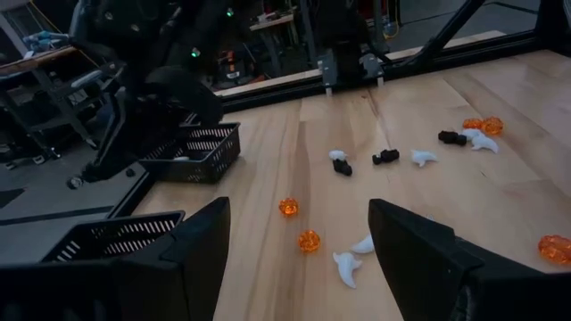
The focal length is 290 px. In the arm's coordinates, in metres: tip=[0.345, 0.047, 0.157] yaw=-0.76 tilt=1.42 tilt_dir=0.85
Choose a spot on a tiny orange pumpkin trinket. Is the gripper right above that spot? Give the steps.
Tiny orange pumpkin trinket: at (308, 241)
Spot straight below the gripper: below the image
Gap right in the image ~ -0.027 m
Gap up in the image ~ 0.139 m
Image right, in the arm's axes = (cos(yaw), sin(yaw)) = (cos(-0.76), sin(-0.76)) = (0.725, -0.689)
Image up, in the arm's axes = (-sin(yaw), cos(yaw)) = (0.689, 0.725)
Move = gap right * image right + gap up * image up = -0.027 * (0.725, -0.689) + 0.139 * (0.689, 0.725) = (0.076, 0.119) m
Target = tip + move = (0.345, 0.047) + (0.076, 0.119) = (0.421, 0.166) m
Length of the move = sqrt(0.076**2 + 0.119**2) = 0.141 m
Lined up (within 0.02 m)? 0.141 >= 0.02, so no
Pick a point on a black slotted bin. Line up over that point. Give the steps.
Black slotted bin: at (199, 169)
Spot straight below the gripper: below the image
Gap right in the image ~ -0.173 m
Gap up in the image ~ 0.281 m
Image right, in the arm's axes = (cos(yaw), sin(yaw)) = (cos(-0.76), sin(-0.76)) = (0.725, -0.689)
Image up, in the arm's axes = (-sin(yaw), cos(yaw)) = (0.689, 0.725)
Move = gap right * image right + gap up * image up = -0.173 * (0.725, -0.689) + 0.281 * (0.689, 0.725) = (0.068, 0.323) m
Target = tip + move = (0.345, 0.047) + (0.068, 0.323) = (0.413, 0.370) m
Length of the move = sqrt(0.068**2 + 0.323**2) = 0.330 m
Lined up before the move (within 0.02 m)? 0.330 >= 0.02, so no
